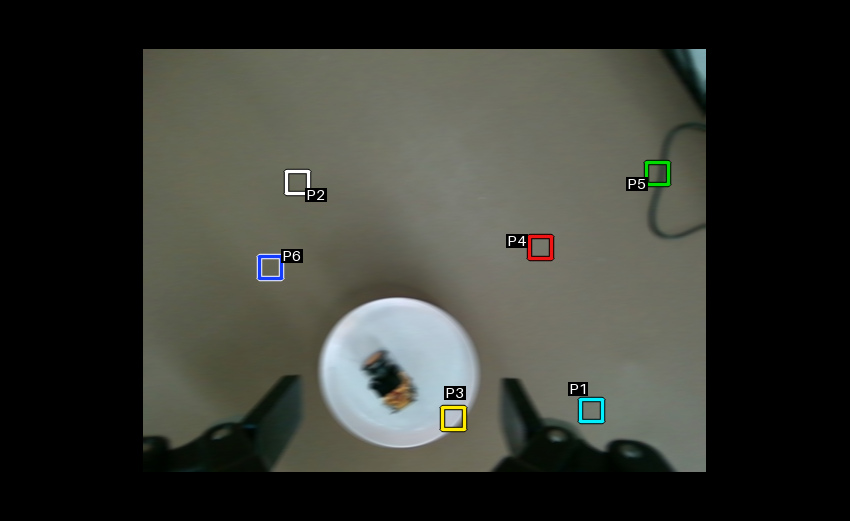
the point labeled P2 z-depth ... 400 millimeters
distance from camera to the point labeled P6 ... 410 millimeters
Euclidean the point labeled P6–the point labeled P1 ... 436 millimeters
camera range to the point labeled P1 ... 424 millimeters
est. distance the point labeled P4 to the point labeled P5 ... 161 millimeters
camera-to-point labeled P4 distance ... 405 millimeters
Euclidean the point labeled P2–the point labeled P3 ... 339 millimeters
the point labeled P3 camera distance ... 414 millimeters
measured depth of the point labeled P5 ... 395 millimeters
